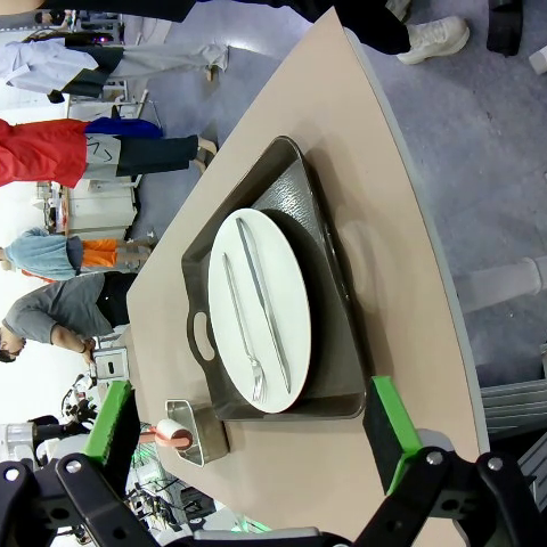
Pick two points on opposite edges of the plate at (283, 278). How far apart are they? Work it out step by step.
Physical span ≈ 25.3 cm
Edges: (242, 210), (276, 411)
Span in pixels = √((276 − 242)² + (411 − 210)²) = 204 px
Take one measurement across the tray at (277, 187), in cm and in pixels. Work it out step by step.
Physical span ≈ 29.5 cm
Edges: (231, 191), (300, 419)
Span in pixels = √((300 − 231)² + (419 − 191)²) = 238 px
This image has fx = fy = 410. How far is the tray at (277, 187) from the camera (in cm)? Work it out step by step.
Distance = focal length × physical span ÷ span in pixels = 410 × 29.5 ÷ 238 = 50.8 cm
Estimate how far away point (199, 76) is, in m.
2.592
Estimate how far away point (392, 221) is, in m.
0.334
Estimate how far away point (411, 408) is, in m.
0.333
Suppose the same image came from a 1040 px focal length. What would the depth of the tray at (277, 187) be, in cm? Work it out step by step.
Distance = focal length × physical span ÷ span in pixels = 1040 × 29.5 ÷ 238 = 128.9 cm
